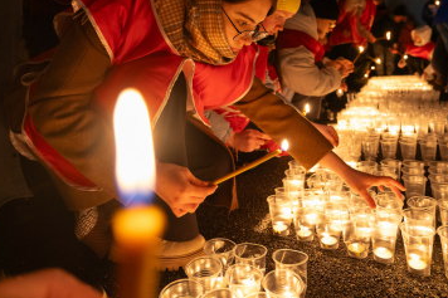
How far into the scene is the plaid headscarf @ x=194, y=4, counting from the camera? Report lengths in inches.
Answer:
40.1 in
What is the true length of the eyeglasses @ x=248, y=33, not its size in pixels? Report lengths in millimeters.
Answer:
139 mm
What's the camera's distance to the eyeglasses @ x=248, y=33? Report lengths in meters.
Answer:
1.049 m
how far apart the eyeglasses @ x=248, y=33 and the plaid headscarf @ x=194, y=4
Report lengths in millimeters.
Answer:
150 mm
